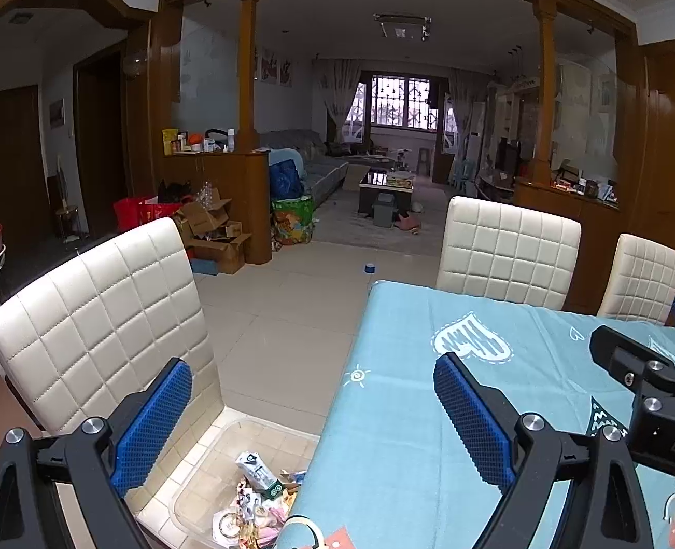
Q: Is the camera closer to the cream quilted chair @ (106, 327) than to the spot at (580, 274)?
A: yes
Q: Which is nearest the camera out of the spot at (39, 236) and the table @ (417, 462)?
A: I'd say the table @ (417, 462).
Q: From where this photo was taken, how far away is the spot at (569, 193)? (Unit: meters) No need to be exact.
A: Its depth is about 1.66 meters.
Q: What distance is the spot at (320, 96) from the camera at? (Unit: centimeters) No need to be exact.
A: I'd estimate 528 centimeters.
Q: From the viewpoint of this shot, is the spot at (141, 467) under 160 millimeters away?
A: yes
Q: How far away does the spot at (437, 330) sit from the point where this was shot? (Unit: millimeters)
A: It's about 588 millimeters away.
